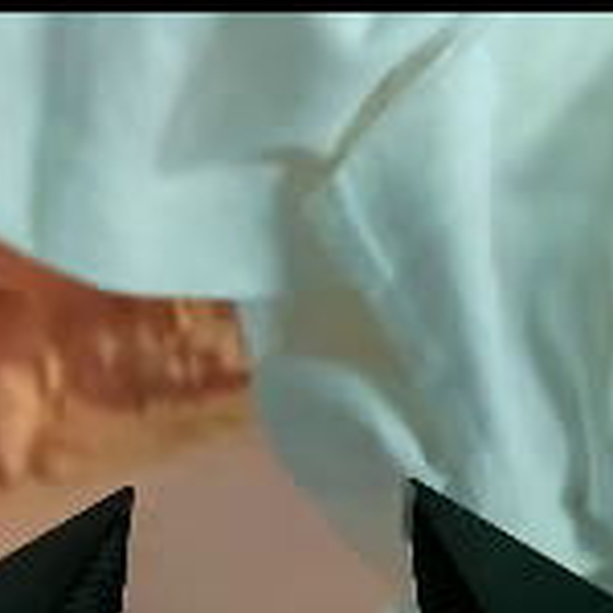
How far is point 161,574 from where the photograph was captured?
22.9 cm

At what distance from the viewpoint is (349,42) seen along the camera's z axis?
229mm

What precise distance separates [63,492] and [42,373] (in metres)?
0.028

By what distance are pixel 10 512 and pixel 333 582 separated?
0.101 metres

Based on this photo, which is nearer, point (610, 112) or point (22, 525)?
point (22, 525)

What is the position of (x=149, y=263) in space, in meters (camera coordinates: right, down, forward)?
(-0.034, -0.009, 0.209)

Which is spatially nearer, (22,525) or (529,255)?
(22,525)

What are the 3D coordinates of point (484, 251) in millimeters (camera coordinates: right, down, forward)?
(48, -15, 268)

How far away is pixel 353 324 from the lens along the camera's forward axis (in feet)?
0.818

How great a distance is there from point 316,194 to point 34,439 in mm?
86

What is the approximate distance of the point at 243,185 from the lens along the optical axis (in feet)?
0.727

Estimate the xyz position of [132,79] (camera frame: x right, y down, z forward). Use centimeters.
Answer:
(-3.5, -4.5, 19.9)

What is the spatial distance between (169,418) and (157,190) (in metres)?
0.052

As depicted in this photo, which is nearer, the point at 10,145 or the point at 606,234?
the point at 10,145

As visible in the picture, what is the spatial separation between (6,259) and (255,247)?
0.060 m

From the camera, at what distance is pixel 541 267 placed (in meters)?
0.290

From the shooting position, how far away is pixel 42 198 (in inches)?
7.54

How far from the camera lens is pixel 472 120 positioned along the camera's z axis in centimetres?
25.7

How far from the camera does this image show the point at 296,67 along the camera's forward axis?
222 mm

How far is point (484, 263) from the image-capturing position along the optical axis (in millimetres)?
269

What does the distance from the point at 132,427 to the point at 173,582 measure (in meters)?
0.044
